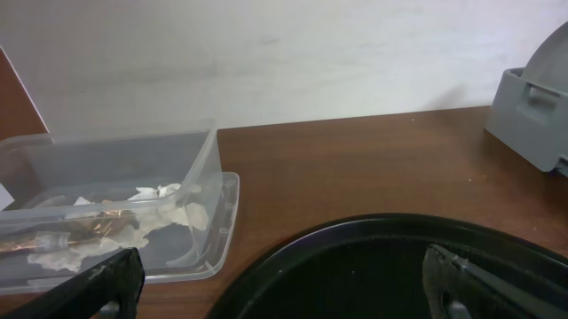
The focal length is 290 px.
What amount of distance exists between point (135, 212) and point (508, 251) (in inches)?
13.71

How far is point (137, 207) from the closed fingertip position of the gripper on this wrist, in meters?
0.201

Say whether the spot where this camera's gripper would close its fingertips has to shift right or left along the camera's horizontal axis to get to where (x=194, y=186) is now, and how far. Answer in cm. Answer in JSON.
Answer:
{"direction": "left", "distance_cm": 8.7}

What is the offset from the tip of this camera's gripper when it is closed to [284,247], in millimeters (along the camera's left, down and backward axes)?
(0, 57, -203)

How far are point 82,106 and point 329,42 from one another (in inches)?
21.73

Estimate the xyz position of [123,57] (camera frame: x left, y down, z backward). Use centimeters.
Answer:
(32.5, -20.9, -57.7)

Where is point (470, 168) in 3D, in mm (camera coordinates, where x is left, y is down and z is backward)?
(-273, 12, -420)

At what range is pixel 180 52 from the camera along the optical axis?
57.1 cm

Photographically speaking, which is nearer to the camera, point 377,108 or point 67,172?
point 67,172

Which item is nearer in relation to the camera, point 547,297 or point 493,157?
point 547,297

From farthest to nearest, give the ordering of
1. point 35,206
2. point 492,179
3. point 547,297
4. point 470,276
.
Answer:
1. point 35,206
2. point 492,179
3. point 547,297
4. point 470,276

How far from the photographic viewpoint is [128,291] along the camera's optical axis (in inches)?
3.41

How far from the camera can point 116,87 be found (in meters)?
0.609

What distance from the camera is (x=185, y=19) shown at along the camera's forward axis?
541 millimetres

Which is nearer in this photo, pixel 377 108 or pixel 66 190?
pixel 66 190

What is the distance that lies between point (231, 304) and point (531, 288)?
0.861 ft

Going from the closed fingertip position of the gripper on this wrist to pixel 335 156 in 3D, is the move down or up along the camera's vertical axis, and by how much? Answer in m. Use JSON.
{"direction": "up", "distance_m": 0.040}

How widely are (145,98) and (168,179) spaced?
264 millimetres

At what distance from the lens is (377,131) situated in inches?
21.87

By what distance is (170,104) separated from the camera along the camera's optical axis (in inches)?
24.64

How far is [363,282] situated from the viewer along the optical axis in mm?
269

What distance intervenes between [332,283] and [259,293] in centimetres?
6.9

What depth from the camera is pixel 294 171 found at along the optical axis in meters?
0.459

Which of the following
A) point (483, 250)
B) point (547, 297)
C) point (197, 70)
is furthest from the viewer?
point (197, 70)

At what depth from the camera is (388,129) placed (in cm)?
55.5

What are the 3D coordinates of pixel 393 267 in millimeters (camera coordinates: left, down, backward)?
(-106, 105, -281)

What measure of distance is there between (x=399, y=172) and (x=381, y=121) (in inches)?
7.49
